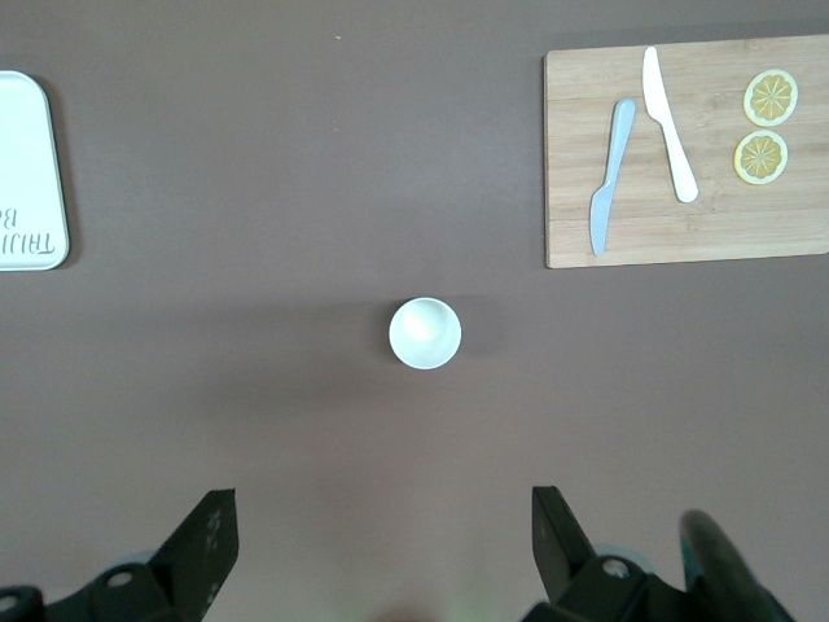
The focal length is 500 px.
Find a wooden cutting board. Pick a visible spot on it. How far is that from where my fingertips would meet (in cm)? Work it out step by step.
Where the fingertips would meet: pixel (384, 495), depth ≈ 16.4 cm
Wooden cutting board: pixel (685, 222), depth ≈ 58.4 cm
Ahead = object depth − fingertip depth = 58.4 − 16.4 = 42.0 cm
Right of the fingertips ≈ 32.6 cm
Down from the fingertips ≈ -16.6 cm
Distance = √(ahead² + right² + down²) = √(42.0² + 32.6² + (-16.6)²) = 55.7 cm
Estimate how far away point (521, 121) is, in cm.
57.5
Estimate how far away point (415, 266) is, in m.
0.603
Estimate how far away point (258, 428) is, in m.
0.635
